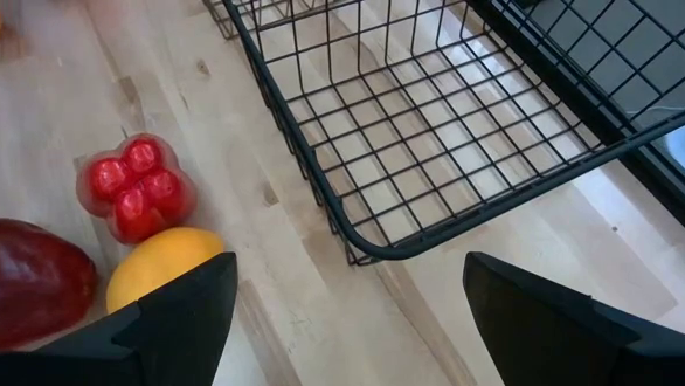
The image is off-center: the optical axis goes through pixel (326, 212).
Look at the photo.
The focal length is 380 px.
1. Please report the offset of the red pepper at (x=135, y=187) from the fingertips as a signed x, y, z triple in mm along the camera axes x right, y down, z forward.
-120, -30, 109
